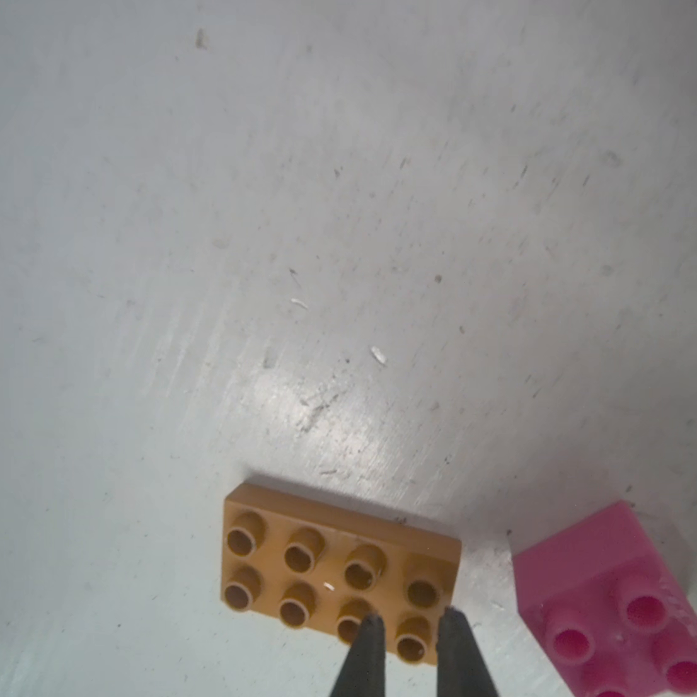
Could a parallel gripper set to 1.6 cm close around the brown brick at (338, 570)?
nope

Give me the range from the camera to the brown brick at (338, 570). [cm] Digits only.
11.1

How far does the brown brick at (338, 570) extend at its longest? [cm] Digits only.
6.0

